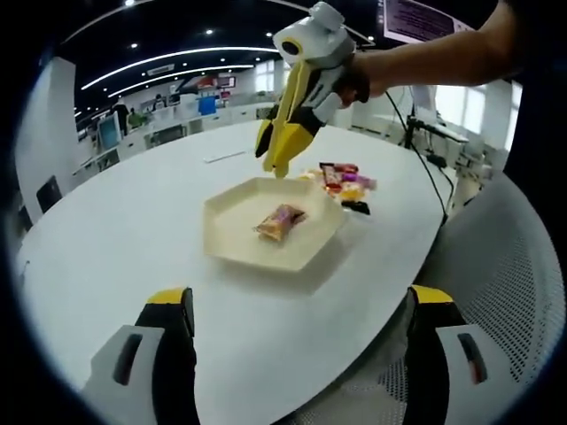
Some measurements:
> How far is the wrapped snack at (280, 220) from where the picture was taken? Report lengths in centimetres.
The camera is 26.1 centimetres from the wrapped snack at (280, 220).
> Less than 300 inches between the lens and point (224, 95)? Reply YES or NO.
YES.
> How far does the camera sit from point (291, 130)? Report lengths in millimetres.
The camera is 171 millimetres from point (291, 130).
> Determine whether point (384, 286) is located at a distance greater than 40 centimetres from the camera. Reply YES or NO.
NO.
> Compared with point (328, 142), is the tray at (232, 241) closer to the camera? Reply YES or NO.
YES.
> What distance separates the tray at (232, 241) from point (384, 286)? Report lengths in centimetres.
Looks like 21.2 centimetres.
